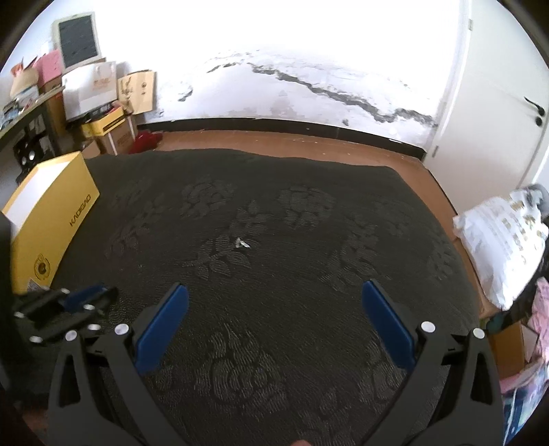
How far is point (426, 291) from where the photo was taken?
0.23 meters

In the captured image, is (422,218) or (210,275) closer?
(210,275)

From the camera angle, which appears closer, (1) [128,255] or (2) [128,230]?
(1) [128,255]

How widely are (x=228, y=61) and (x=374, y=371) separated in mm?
1635

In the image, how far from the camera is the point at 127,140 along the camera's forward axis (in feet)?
3.96

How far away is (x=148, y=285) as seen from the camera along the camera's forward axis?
216mm

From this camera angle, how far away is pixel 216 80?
120.2cm

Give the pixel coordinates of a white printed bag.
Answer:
(504, 240)

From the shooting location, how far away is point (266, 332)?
0.20 meters

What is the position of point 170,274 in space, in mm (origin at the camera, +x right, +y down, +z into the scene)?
(-129, 60, 231)

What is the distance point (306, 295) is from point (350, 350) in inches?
3.19

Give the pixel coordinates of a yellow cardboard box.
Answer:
(51, 220)

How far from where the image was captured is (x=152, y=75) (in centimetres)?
106.7

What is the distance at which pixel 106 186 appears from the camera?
338 mm

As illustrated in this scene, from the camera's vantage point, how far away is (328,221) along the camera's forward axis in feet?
0.99

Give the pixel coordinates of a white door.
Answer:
[497, 103]

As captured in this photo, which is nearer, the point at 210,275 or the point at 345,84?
the point at 210,275

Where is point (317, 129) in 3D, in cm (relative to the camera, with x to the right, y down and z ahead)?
(31.2, -71.6, 144.3)

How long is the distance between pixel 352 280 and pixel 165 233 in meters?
0.26

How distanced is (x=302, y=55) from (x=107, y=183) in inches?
53.41
